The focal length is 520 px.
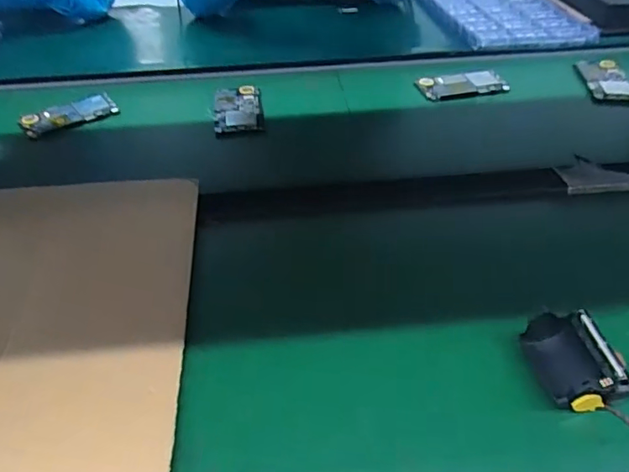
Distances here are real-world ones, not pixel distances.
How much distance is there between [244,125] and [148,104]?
0.484ft

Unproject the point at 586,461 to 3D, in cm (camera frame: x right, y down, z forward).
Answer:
(19.3, 16.0, 37.8)

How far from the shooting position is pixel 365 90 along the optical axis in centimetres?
76.3

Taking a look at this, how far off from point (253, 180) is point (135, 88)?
245mm

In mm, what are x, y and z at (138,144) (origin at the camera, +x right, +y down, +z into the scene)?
(-227, -119, 663)

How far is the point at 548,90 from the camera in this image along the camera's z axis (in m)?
0.76

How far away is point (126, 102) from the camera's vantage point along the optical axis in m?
0.71

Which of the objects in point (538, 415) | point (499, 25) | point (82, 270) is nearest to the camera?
point (538, 415)

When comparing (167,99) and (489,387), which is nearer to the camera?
(489,387)

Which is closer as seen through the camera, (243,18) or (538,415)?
(538,415)

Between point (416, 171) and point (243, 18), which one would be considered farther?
point (243, 18)

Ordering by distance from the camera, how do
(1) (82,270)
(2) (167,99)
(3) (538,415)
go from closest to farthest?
(3) (538,415) → (1) (82,270) → (2) (167,99)

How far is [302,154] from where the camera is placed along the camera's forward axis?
0.70m

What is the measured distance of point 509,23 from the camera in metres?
0.90

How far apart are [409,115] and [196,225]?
360mm

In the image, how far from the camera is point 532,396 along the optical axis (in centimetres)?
40.9

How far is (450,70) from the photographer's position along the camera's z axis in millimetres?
791

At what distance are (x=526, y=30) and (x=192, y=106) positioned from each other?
56.1cm

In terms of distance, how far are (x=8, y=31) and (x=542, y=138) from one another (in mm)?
892

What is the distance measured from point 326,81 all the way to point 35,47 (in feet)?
1.67

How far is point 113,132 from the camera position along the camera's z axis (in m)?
0.68

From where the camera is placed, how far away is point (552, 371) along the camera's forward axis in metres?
0.42

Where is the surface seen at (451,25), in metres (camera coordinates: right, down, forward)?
(0.235, -0.362, 0.906)
